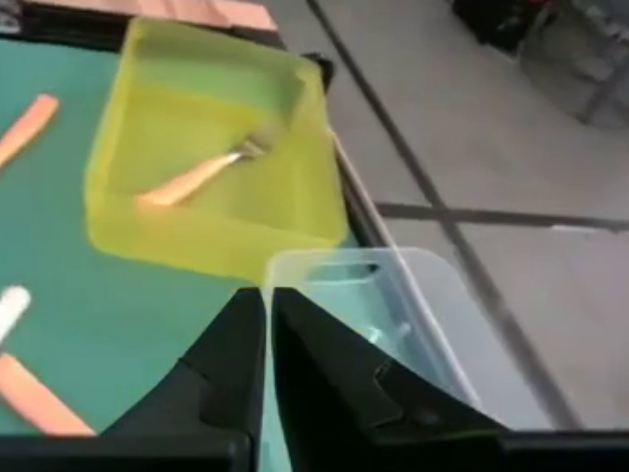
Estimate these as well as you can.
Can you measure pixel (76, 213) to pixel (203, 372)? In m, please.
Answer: 0.4 m.
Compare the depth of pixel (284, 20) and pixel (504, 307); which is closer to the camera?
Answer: Pixel (504, 307).
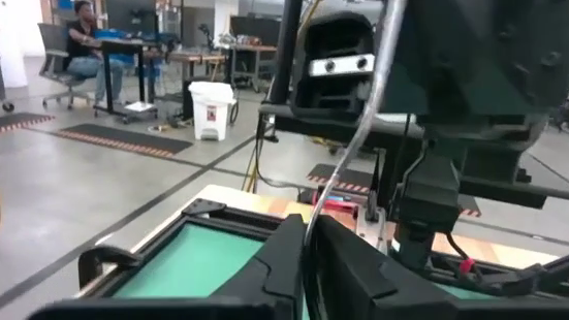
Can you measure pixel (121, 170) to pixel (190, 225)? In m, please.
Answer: 2.5 m.
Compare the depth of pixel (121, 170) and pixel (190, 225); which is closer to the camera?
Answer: Pixel (190, 225).
